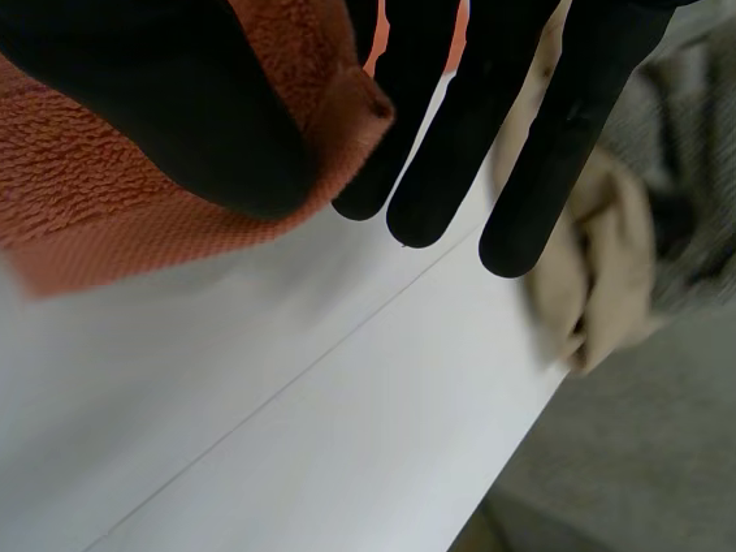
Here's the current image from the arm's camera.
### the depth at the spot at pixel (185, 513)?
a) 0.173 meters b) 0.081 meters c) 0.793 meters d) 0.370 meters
a

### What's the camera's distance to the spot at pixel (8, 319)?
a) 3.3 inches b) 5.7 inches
b

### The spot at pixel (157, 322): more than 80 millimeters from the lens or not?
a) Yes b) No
a

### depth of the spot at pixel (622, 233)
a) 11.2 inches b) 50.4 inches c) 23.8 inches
a

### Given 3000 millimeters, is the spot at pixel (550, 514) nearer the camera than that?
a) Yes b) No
a

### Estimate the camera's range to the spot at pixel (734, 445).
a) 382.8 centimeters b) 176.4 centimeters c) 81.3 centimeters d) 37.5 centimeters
c

